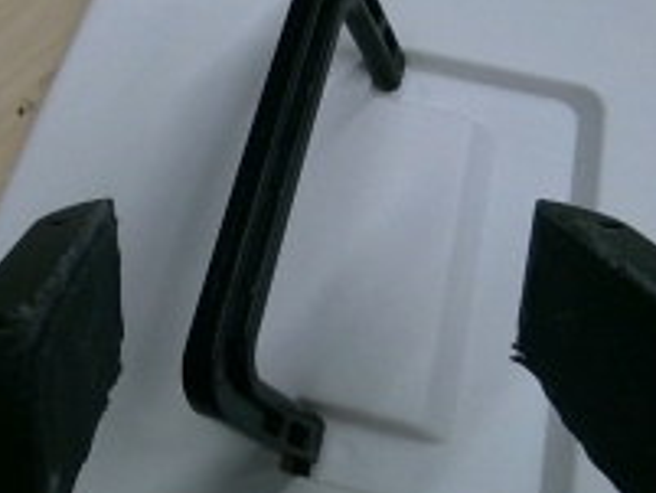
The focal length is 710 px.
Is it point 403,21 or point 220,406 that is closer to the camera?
point 220,406

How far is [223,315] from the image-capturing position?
120mm

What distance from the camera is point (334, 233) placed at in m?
0.172

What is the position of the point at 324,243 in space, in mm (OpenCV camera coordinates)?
(-1, -1, 171)

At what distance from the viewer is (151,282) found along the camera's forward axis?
166 millimetres

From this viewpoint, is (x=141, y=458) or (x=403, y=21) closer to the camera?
(x=141, y=458)

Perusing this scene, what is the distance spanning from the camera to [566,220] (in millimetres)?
97

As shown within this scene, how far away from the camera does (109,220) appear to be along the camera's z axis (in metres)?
0.093

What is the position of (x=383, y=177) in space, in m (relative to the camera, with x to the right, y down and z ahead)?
(0.013, -0.017, 0.179)

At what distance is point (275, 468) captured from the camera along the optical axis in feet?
0.498

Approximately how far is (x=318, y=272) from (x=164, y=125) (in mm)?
56

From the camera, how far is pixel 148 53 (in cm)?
18.8

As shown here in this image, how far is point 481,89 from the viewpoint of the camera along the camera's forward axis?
191mm

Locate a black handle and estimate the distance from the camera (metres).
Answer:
[272,217], 0.131 metres

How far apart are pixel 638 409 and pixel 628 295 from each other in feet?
0.041

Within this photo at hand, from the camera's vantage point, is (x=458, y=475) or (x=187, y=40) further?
(x=187, y=40)

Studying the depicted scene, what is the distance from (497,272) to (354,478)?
58 millimetres

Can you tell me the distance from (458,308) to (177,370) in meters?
0.066
